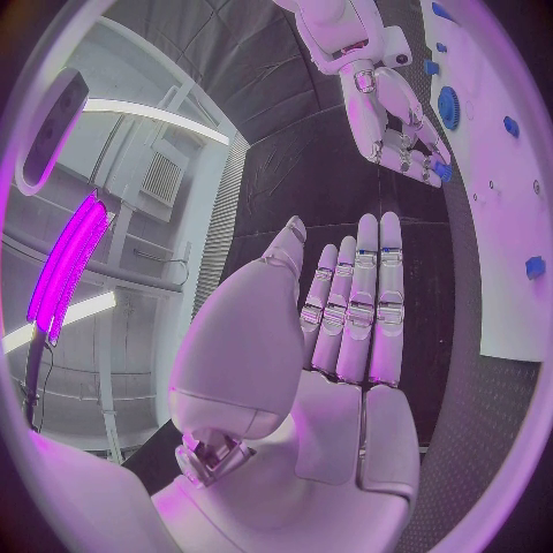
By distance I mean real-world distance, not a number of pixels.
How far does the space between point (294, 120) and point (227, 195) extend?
81.0cm

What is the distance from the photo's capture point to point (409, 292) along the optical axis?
1.593ft

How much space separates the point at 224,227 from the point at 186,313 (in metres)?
0.809

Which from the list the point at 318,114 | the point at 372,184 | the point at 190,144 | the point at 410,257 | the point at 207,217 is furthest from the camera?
the point at 190,144

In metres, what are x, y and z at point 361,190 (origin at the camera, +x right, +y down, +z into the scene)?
(0.408, -0.350, 0.666)

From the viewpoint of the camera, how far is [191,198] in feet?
5.732

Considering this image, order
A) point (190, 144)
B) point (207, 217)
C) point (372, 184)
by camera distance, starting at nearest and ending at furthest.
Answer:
point (372, 184) < point (207, 217) < point (190, 144)

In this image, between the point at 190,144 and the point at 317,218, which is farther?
the point at 190,144

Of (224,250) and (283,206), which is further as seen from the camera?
(224,250)

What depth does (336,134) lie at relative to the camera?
0.787 metres

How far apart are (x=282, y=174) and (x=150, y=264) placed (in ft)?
6.023

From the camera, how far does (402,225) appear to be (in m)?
0.534

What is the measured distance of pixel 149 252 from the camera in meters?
1.564

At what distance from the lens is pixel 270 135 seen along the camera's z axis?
115.7 cm

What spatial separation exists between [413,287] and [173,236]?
2.374 meters

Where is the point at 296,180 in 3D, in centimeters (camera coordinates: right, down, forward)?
(11.1, -49.7, 90.9)

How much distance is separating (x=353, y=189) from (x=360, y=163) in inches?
5.69

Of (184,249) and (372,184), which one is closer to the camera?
(372,184)

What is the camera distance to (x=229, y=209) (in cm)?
130.1

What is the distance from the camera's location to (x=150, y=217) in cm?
146.9

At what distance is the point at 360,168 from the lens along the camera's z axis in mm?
680

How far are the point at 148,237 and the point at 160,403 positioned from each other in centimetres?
172.4

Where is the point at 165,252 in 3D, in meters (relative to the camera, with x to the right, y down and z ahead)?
(-1.505, -0.271, 1.733)
